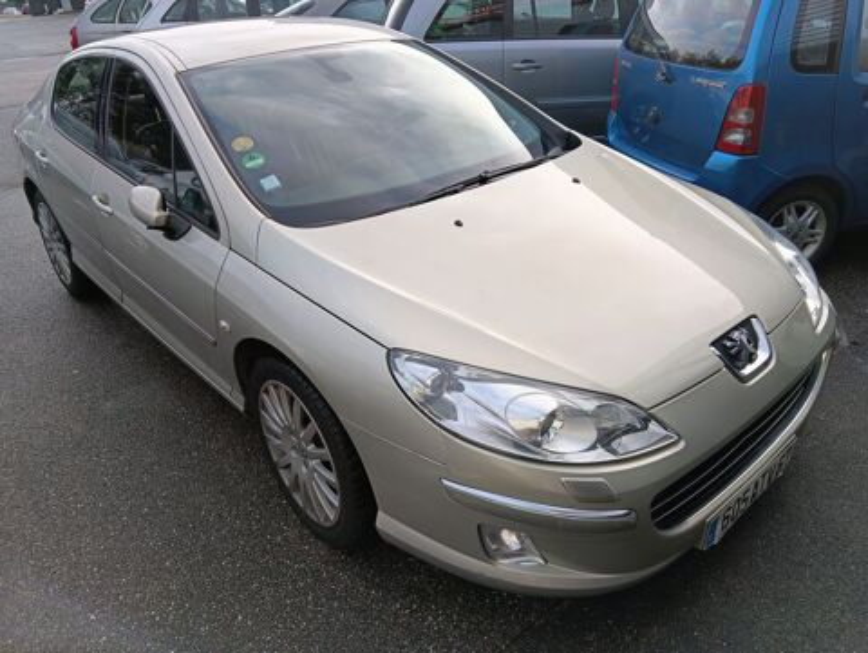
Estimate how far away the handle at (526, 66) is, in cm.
565.9
